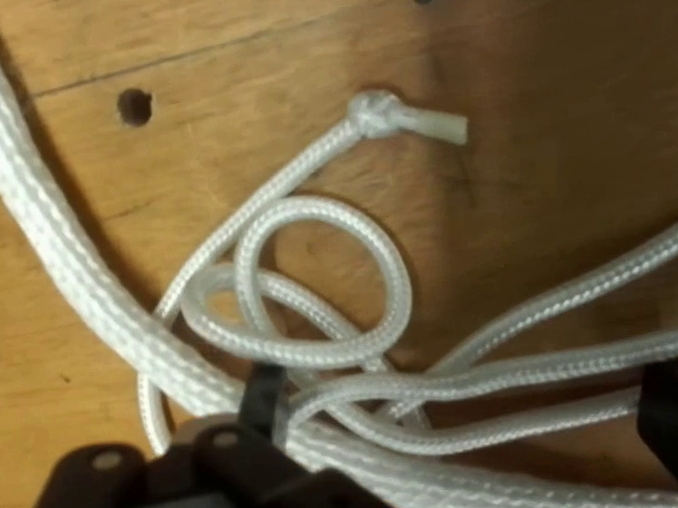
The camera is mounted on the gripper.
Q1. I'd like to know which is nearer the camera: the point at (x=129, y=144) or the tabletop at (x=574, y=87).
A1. the tabletop at (x=574, y=87)

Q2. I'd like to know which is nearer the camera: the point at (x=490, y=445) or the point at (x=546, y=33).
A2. the point at (x=546, y=33)

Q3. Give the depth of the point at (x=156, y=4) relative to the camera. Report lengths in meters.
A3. 0.165 m

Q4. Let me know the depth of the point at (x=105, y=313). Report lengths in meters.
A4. 0.178 m

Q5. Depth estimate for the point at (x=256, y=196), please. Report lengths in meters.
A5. 0.171 m

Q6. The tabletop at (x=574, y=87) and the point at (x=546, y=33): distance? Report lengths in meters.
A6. 0.013 m

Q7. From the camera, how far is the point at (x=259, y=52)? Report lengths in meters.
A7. 0.163 m

